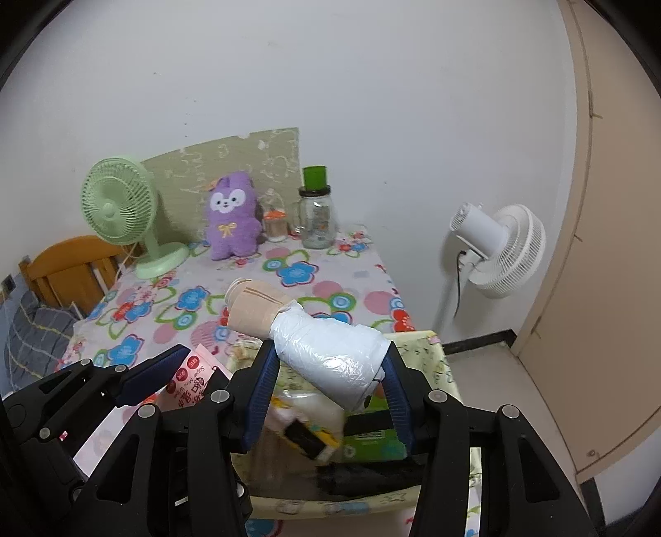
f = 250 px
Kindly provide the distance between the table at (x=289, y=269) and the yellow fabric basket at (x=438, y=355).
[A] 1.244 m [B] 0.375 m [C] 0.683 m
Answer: B
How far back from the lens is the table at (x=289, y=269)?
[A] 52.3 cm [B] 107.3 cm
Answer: A
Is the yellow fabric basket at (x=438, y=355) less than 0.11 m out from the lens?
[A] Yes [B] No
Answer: B
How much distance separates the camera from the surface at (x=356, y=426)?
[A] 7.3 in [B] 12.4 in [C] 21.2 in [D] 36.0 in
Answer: A
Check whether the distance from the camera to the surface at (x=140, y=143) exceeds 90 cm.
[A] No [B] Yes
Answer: A
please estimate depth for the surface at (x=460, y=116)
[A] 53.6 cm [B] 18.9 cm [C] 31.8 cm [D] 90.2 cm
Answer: A
